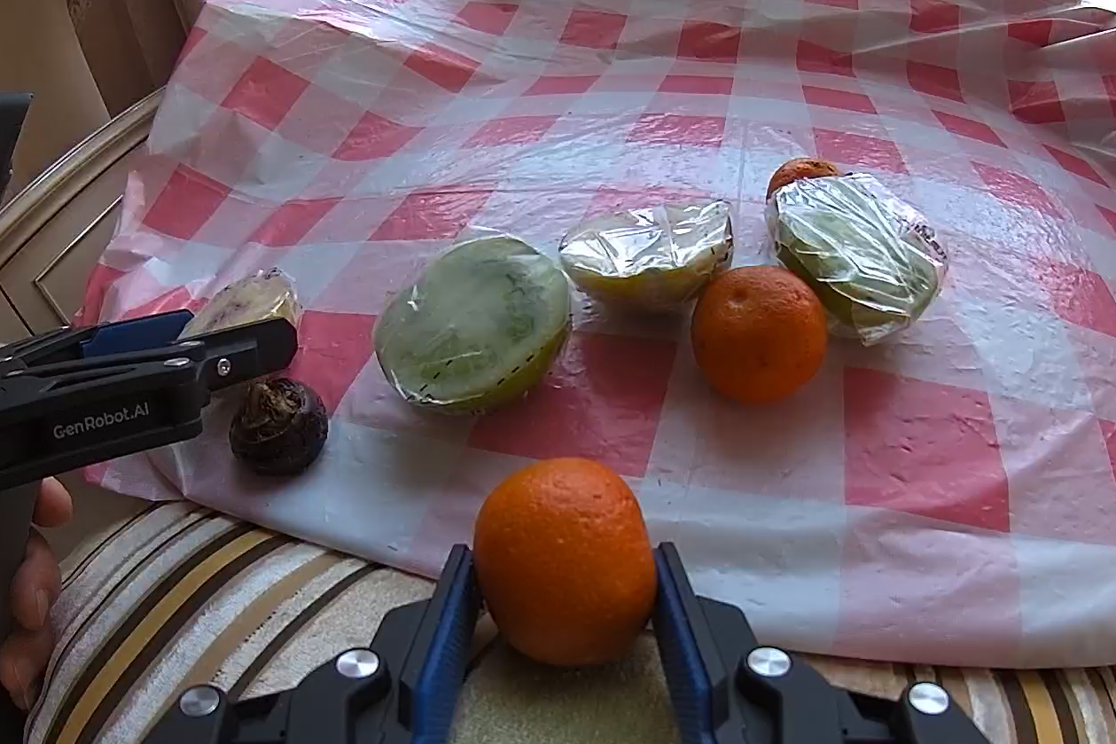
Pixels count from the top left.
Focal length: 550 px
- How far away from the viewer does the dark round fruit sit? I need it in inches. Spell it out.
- Six inches.
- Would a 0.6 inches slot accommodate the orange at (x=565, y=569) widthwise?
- No.
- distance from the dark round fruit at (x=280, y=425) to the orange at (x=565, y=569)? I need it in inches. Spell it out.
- Five inches.
